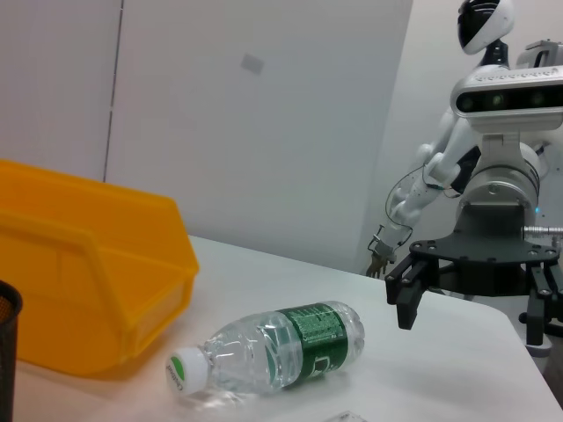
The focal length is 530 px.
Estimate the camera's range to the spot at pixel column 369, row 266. Approx. 211.2 cm.
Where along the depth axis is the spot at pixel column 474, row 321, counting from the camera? Approx. 65.9 cm.
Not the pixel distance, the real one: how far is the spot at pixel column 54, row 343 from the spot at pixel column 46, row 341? Approx. 0.7 cm.
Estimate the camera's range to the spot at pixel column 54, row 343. Approx. 39.1 cm.
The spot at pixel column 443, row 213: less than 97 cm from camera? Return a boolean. False
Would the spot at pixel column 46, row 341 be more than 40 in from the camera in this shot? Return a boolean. False
